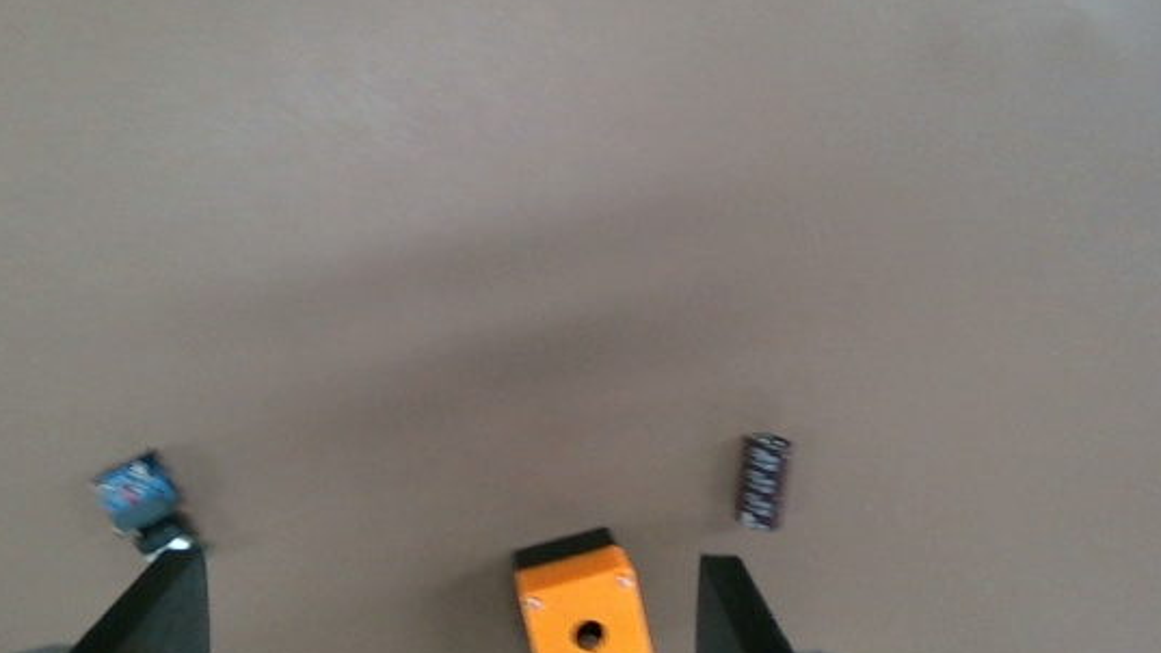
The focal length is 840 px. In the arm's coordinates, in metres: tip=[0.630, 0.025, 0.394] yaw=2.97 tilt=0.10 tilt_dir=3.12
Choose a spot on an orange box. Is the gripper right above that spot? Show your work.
Orange box: pixel (582, 621)
Spot straight below the gripper: (437, 302)
Error right in the image ≈ 0.087 m
Error up in the image ≈ -0.200 m
Image right, in the arm's axes = (cos(yaw), sin(yaw)) = (cos(2.97), sin(2.97)) = (-0.985, 0.171)
Image up, in the arm's axes = (-sin(yaw), cos(yaw)) = (-0.171, -0.985)
Move = error right × image right + error up × image up = 0.087 × (-0.985, 0.171) + (-0.200) × (-0.171, -0.985) = (-0.051, 0.212) m
Goal = tip + move = (0.630, 0.025) + (-0.051, 0.212) = (0.579, 0.237) m
Length of the move = √((-0.051)² + 0.212²) = 0.218 m
Lined up (within 0.02 m)? 0.218 ≥ 0.02, so no
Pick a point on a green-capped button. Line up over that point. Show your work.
Green-capped button: pixel (139, 500)
Spot straight below the gripper: (437, 302)
Error right in the image ≈ -0.190 m
Error up in the image ≈ -0.118 m
Image right, in the arm's axes = (cos(yaw), sin(yaw)) = (cos(2.97), sin(2.97)) = (-0.985, 0.171)
Image up, in the arm's axes = (-sin(yaw), cos(yaw)) = (-0.171, -0.985)
Move = error right × image right + error up × image up = -0.190 × (-0.985, 0.171) + (-0.118) × (-0.171, -0.985) = (0.207, 0.084) m
Goal = tip + move = (0.630, 0.025) + (0.207, 0.084) = (0.837, 0.109) m
Length of the move = √(0.207² + 0.084²) = 0.223 m
Already lined up (within 0.02 m)? 0.223 ≥ 0.02, so no
